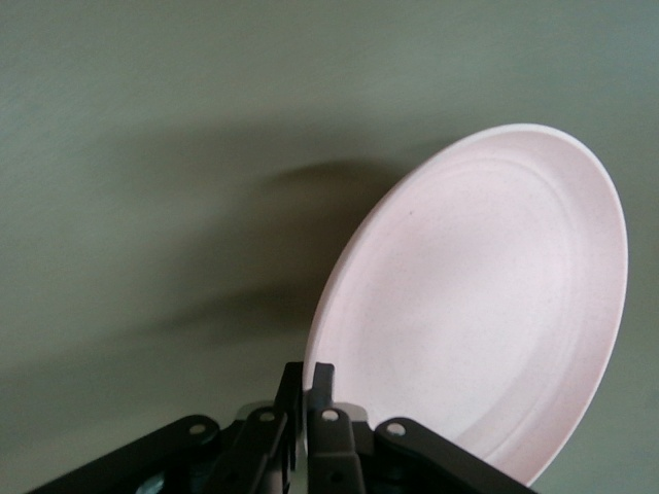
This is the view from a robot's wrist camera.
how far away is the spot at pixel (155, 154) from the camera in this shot 7.0in
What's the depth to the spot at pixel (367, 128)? 8.2in
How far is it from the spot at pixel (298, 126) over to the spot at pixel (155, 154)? 2.7in
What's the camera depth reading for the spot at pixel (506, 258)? 7.7in
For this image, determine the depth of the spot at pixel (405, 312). 7.2in
